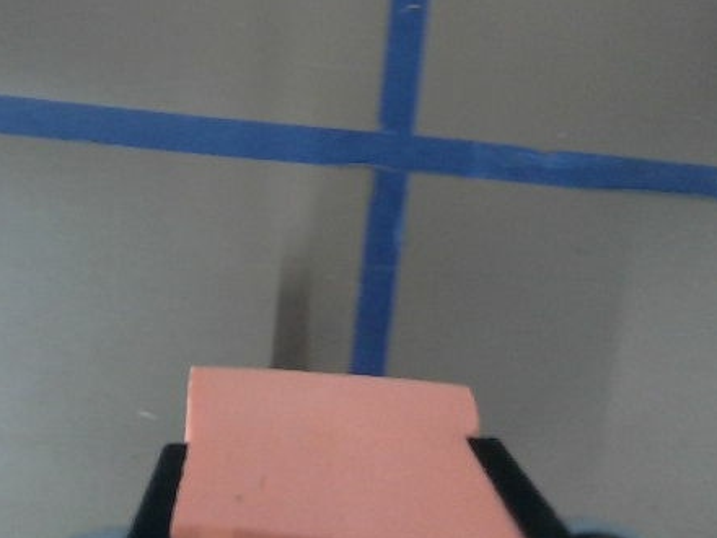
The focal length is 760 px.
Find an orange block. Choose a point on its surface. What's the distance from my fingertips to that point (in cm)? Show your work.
Where the fingertips would meet: pixel (330, 480), depth ≈ 16.0 cm
Orange block: pixel (329, 483), depth ≈ 13.3 cm
Ahead = object depth - fingertip depth = 13.3 - 16.0 = -2.7 cm
Right of the fingertips ≈ -0.2 cm
Down from the fingertips ≈ -1.0 cm
Straight-line distance = √(ahead² + right² + down²) = √((-2.7)² + (-0.2)² + (-1.0)²) = 2.9 cm
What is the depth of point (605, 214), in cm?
20.5
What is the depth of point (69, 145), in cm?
20.2
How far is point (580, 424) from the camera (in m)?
0.213
